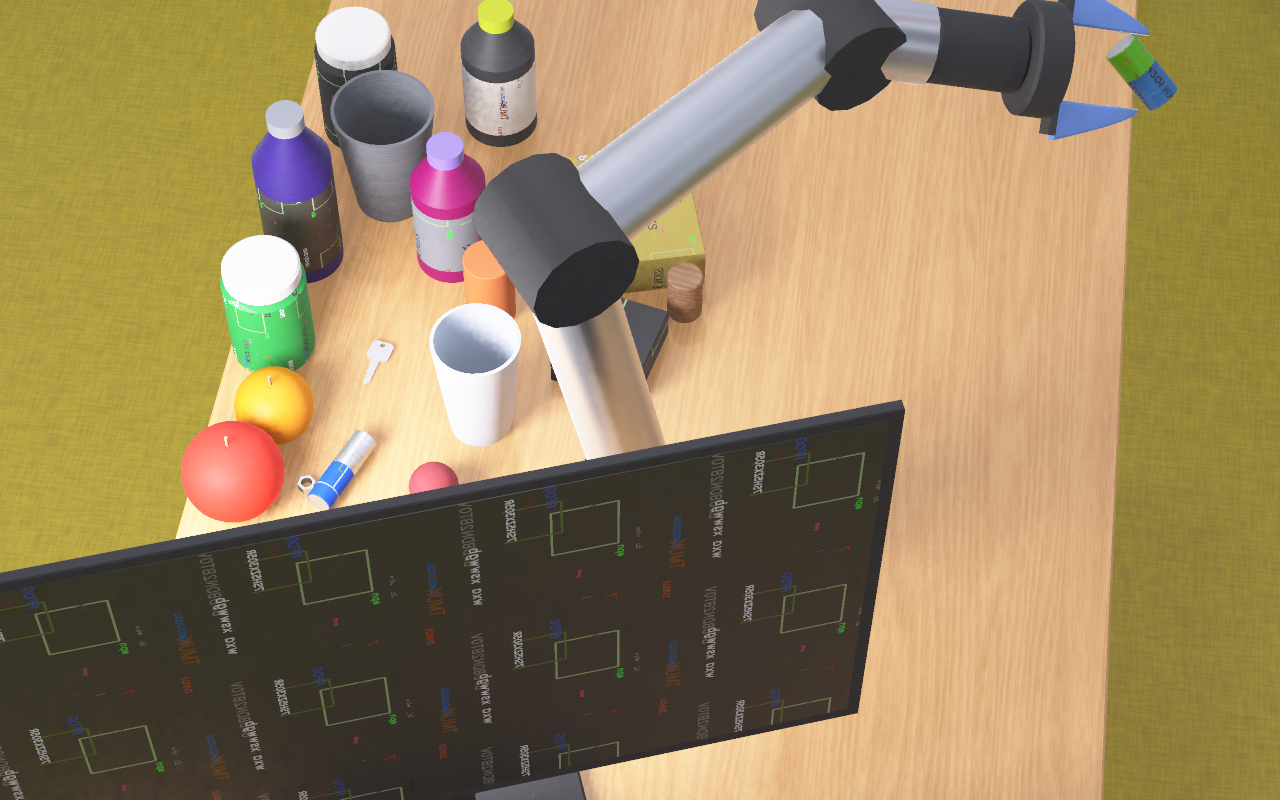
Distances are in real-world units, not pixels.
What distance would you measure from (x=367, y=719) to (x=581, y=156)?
68.5cm

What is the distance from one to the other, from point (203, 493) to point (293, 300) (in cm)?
17.5

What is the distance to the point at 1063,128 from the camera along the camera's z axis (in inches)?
73.15

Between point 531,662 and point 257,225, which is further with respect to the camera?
point 257,225

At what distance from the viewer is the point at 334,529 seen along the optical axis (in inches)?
60.02

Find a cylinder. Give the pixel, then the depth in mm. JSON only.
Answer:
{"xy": [684, 292], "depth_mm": 2157}

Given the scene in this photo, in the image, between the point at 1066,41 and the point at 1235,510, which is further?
the point at 1235,510

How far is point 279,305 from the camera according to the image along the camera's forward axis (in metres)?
2.083

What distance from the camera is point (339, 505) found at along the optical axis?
2.085 m

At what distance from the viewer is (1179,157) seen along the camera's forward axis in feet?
10.879

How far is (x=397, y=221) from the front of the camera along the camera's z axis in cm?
225.3

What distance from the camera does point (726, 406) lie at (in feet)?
7.032

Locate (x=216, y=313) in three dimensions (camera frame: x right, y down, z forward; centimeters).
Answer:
(-51.0, -10.4, 316.1)

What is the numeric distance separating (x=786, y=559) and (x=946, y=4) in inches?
34.96

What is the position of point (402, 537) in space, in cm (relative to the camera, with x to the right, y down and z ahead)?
(-14.0, 8.1, 154.8)

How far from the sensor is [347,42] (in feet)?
7.246

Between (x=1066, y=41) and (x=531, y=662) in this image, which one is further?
(x=1066, y=41)

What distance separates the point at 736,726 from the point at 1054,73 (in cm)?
50.6
